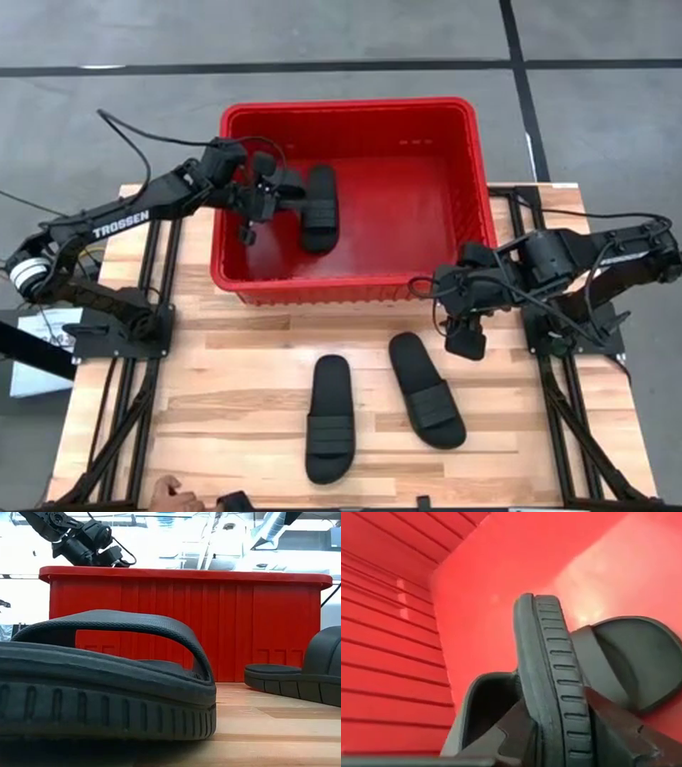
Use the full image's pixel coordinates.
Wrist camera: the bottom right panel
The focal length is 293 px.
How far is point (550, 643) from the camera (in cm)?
9.6
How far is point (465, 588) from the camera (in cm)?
46.0
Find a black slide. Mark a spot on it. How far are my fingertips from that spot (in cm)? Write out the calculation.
Where the fingertips would meet: pixel (562, 702), depth ≈ 11.0 cm
Black slide: pixel (546, 657), depth ≈ 9.4 cm
Ahead = object depth - fingertip depth = 9.4 - 11.0 = -1.6 cm
Right of the fingertips ≈ -0.7 cm
Down from the fingertips ≈ -1.7 cm
Distance = sqrt(ahead^2 + right^2 + down^2) = sqrt((-1.6)^2 + (-0.7)^2 + (-1.7)^2) = 2.4 cm
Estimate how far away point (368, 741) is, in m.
0.277
